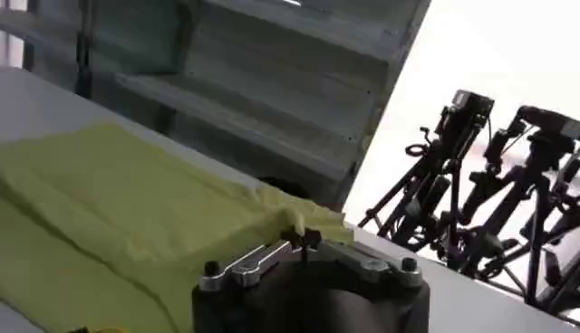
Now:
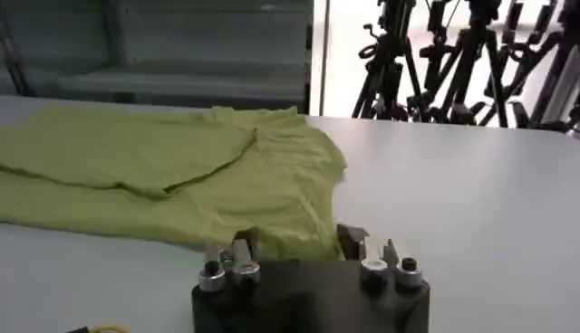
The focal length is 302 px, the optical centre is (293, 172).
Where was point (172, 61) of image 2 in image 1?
[226, 90]
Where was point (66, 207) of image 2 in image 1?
[75, 300]
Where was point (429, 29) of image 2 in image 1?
[484, 156]
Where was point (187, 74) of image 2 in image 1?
[236, 110]
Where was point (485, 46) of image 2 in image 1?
[536, 191]
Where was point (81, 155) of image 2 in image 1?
[112, 210]
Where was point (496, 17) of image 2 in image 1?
[556, 168]
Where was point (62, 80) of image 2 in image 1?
[120, 76]
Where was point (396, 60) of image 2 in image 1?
[446, 176]
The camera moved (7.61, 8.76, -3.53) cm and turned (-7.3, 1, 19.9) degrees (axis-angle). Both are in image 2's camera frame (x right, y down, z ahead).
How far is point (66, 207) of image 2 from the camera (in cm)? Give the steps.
In image 1: (75, 300)
Lens distortion: small
With the camera's turn undone = (75, 300) rotated by (7.3, -1, -19.9) degrees = (128, 322)
Disparity in y = 322 − 207 = 115 px
Pixels from centre = 322 − 172 = 150 px
Depth = (focal length × move down − pixels from centre × move ahead) ÷ disparity = (302 × 8.76 − 150 × (-3.53)) ÷ 115 = (2645.52 − (-529.5)) ÷ 115 = 3175.02 ÷ 115 = 27.6 cm
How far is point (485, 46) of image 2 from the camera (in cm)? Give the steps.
In image 1: (536, 191)
Lens distortion: small
With the camera's turn undone = (536, 191) rotated by (7.3, -1, -19.9) degrees = (517, 70)
Disparity in x = 517 − 485 = 32 px
Pixels from centre = 517 − 293 = 224 px
Depth = (focal length × move right − pixels from centre × move ahead) ÷ disparity = (302 × 7.61 − 224 × (-3.53)) ÷ 32 = (2298.22 − (-790.72)) ÷ 32 = 3088.94 ÷ 32 = 96.5 cm
